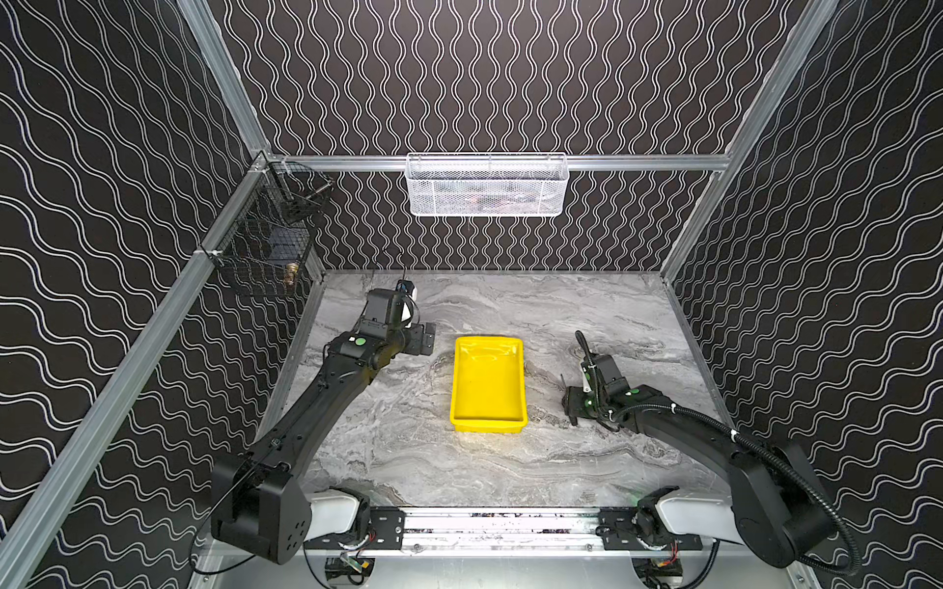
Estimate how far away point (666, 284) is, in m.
1.249
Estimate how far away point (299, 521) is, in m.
0.440
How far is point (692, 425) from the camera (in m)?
0.536
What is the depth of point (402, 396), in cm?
95.3
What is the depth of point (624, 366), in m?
1.009
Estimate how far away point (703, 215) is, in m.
1.054
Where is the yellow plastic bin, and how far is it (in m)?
(488, 394), 0.957 m
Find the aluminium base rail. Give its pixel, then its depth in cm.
(554, 529), 77.3 cm
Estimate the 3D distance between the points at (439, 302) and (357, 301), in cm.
25.7
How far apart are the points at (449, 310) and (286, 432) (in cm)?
71.7
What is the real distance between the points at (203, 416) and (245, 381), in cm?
13.9
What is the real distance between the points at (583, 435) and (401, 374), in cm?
49.2
